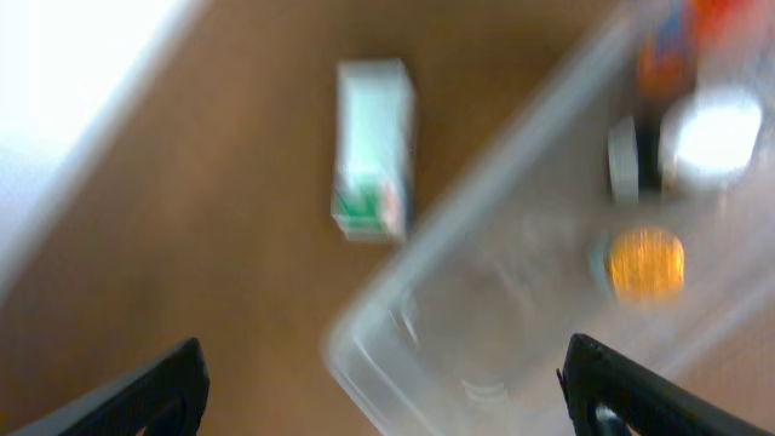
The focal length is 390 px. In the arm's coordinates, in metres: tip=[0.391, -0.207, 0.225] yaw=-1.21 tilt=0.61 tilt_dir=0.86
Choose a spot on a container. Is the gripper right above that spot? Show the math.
Container: pixel (448, 343)
Going straight down, the gripper lands at: (478, 282)
Offset right in the image ≈ -0.024 m
Offset up in the image ≈ -0.050 m
Image right, in the arm's axes = (cos(yaw), sin(yaw)) = (cos(-1.21), sin(-1.21)) = (0.353, -0.936)
Image up, in the arm's axes = (-sin(yaw), cos(yaw)) = (0.936, 0.353)
Move = offset right · image right + offset up · image up = -0.024 · (0.353, -0.936) + (-0.050) · (0.936, 0.353) = (-0.055, 0.005) m
Goal = tip + move = (0.391, -0.207) + (-0.055, 0.005) = (0.336, -0.202) m
Length of the move = √((-0.055)² + 0.005²) = 0.055 m
Lined up (within 0.02 m)? 0.055 ≥ 0.02, so no
